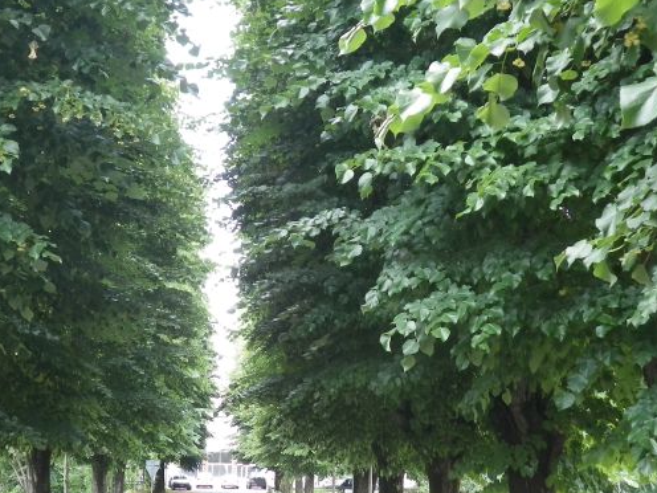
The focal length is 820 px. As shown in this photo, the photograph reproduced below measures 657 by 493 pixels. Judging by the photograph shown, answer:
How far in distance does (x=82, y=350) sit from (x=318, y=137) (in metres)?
4.92

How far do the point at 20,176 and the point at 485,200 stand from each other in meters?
4.47

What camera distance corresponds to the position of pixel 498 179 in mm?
6612

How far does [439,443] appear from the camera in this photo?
1332 centimetres

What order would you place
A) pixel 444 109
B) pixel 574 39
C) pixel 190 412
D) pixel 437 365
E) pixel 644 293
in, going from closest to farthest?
1. pixel 574 39
2. pixel 644 293
3. pixel 444 109
4. pixel 437 365
5. pixel 190 412

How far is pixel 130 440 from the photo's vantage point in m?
18.8

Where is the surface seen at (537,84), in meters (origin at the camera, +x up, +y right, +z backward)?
(0.63, 0.81, -3.37)

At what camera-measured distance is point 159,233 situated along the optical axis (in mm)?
14881

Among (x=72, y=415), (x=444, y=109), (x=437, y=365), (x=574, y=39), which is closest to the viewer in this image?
(x=574, y=39)

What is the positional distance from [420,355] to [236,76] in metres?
4.22

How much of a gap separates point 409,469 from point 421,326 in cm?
1183

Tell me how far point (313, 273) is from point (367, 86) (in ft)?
12.2

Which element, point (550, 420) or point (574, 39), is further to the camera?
point (550, 420)

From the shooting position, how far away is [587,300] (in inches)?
263

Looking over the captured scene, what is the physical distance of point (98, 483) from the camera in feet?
96.3

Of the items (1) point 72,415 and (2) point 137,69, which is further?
(1) point 72,415

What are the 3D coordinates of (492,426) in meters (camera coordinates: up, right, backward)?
(-2.53, 2.28, -11.73)

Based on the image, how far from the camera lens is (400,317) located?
22.9 ft

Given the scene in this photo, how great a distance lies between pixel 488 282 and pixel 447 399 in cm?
498

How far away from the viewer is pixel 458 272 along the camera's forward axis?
298 inches

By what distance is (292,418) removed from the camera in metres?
16.0

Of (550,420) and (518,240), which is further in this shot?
(550,420)

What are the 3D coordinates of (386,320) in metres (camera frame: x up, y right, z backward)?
(-0.92, 0.71, -10.38)
